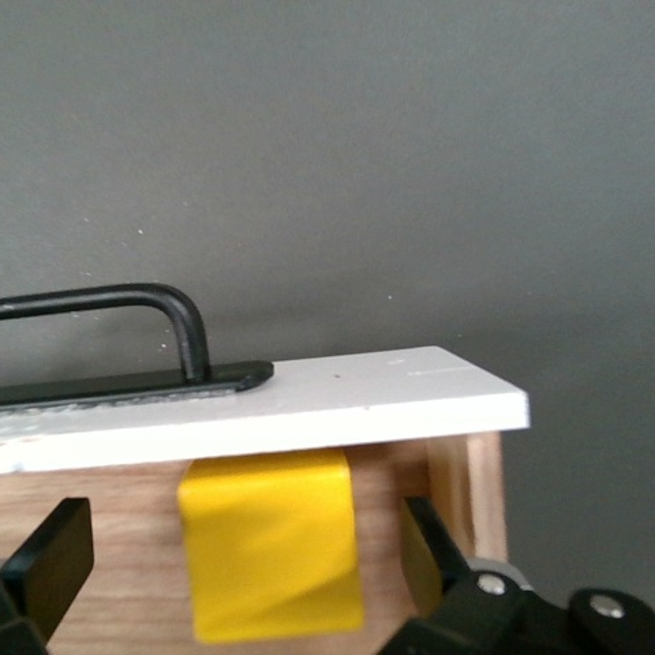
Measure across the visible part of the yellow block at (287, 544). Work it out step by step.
True span ≈ 4.5 cm
Edges: (187, 554), (354, 538)
Span in pixels = √((354 − 187)² + (554 − 538)²) = 168 px
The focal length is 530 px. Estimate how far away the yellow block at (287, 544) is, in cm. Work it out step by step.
Distance from the camera = focal length × true span ÷ span in pixels = 530 × 4.5 ÷ 168 = 14.2 cm
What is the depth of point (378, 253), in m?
0.303
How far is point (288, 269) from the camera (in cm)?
30.4
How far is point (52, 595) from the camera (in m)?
0.125
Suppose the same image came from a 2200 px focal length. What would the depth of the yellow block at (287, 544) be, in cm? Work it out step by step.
Distance from the camera = focal length × true span ÷ span in pixels = 2200 × 4.5 ÷ 168 = 58.9 cm
